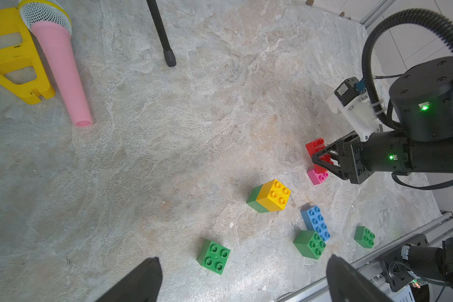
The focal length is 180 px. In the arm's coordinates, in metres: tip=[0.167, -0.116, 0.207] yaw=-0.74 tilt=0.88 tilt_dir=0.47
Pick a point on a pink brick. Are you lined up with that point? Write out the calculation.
Pink brick: pixel (317, 176)
Going straight down, the gripper lands at: (192, 241)
Gap right in the image ≈ 0.240 m
Gap up in the image ≈ 0.112 m
Image right, in the arm's axes = (cos(yaw), sin(yaw)) = (cos(-0.74), sin(-0.74)) = (0.738, -0.674)
Image up, in the arm's axes = (-sin(yaw), cos(yaw)) = (0.674, 0.738)
Move = gap right × image right + gap up × image up = 0.240 × (0.738, -0.674) + 0.112 × (0.674, 0.738) = (0.253, -0.079) m
New position = tip + move = (0.167, -0.116) + (0.253, -0.079) = (0.420, -0.195) m
Distance to move = √(0.253² + (-0.079)²) = 0.265 m
Lined up (within 0.02 m)? 0.265 ≥ 0.02, so no
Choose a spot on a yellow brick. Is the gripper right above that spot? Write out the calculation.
Yellow brick: pixel (274, 194)
Going straight down, the gripper lands at: (192, 241)
Gap right in the image ≈ 0.098 m
Gap up in the image ≈ 0.059 m
Image right, in the arm's axes = (cos(yaw), sin(yaw)) = (cos(-0.74), sin(-0.74)) = (0.738, -0.674)
Image up, in the arm's axes = (-sin(yaw), cos(yaw)) = (0.674, 0.738)
Move = gap right × image right + gap up × image up = 0.098 × (0.738, -0.674) + 0.059 × (0.674, 0.738) = (0.112, -0.023) m
New position = tip + move = (0.167, -0.116) + (0.112, -0.023) = (0.279, -0.139) m
Distance to move = √(0.112² + (-0.023)²) = 0.114 m
Lined up (within 0.02 m)? 0.114 ≥ 0.02, so no
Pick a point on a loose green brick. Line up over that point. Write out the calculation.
Loose green brick: pixel (213, 256)
Going straight down, the gripper lands at: (192, 241)
Gap right in the image ≈ 0.023 m
Gap up in the image ≈ -0.015 m
Image right, in the arm's axes = (cos(yaw), sin(yaw)) = (cos(-0.74), sin(-0.74)) = (0.738, -0.674)
Image up, in the arm's axes = (-sin(yaw), cos(yaw)) = (0.674, 0.738)
Move = gap right × image right + gap up × image up = 0.023 × (0.738, -0.674) + (-0.015) × (0.674, 0.738) = (0.007, -0.027) m
New position = tip + move = (0.167, -0.116) + (0.007, -0.027) = (0.174, -0.143) m
Distance to move = √(0.007² + (-0.027)²) = 0.028 m
Lined up before moving (within 0.02 m)? 0.028 ≥ 0.02, so no
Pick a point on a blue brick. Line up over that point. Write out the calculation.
Blue brick: pixel (316, 221)
Going straight down, the gripper lands at: (192, 241)
Gap right in the image ≈ 0.222 m
Gap up in the image ≈ 0.028 m
Image right, in the arm's axes = (cos(yaw), sin(yaw)) = (cos(-0.74), sin(-0.74)) = (0.738, -0.674)
Image up, in the arm's axes = (-sin(yaw), cos(yaw)) = (0.674, 0.738)
Move = gap right × image right + gap up × image up = 0.222 × (0.738, -0.674) + 0.028 × (0.674, 0.738) = (0.183, -0.129) m
New position = tip + move = (0.167, -0.116) + (0.183, -0.129) = (0.350, -0.245) m
Distance to move = √(0.183² + (-0.129)²) = 0.224 m
Lined up before moving (within 0.02 m)? 0.224 ≥ 0.02, so no
